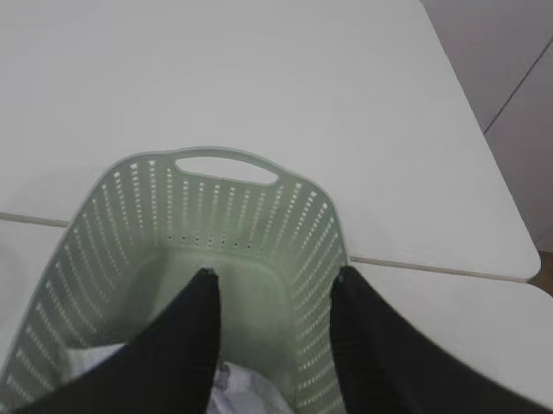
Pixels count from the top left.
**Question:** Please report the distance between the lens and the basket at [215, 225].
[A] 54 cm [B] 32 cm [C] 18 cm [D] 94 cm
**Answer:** [B] 32 cm

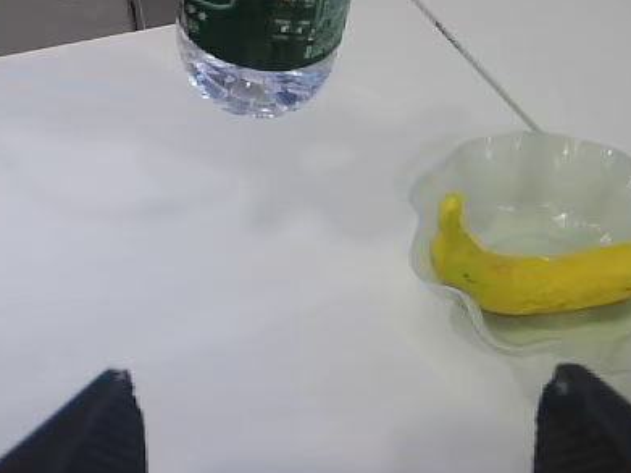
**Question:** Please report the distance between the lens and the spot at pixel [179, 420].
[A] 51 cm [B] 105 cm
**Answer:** [A] 51 cm

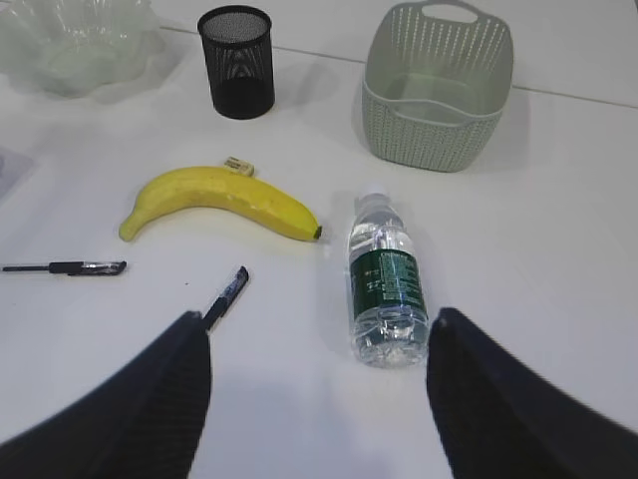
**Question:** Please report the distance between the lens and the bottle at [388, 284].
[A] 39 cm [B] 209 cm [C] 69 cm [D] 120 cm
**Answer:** [A] 39 cm

